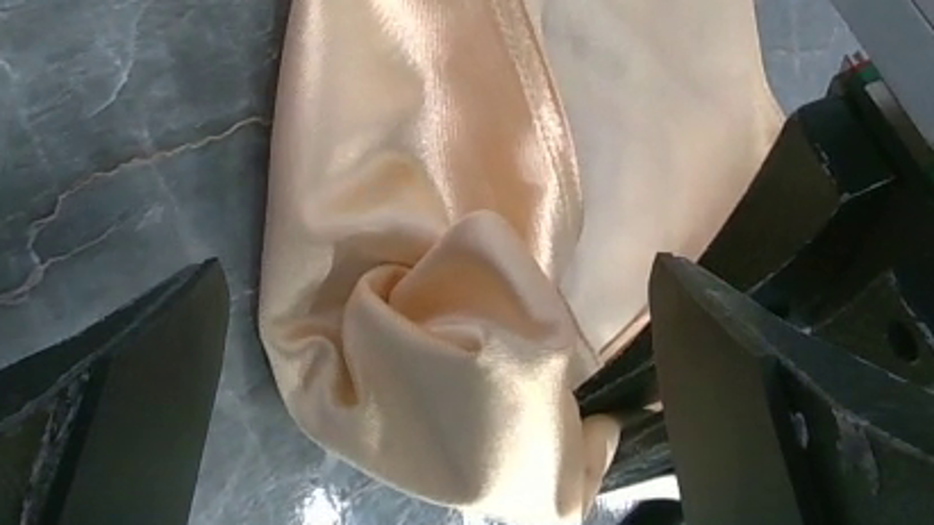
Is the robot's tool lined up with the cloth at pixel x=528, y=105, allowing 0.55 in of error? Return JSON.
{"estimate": false}
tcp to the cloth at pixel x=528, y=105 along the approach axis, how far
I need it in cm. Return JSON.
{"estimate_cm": 6.3}
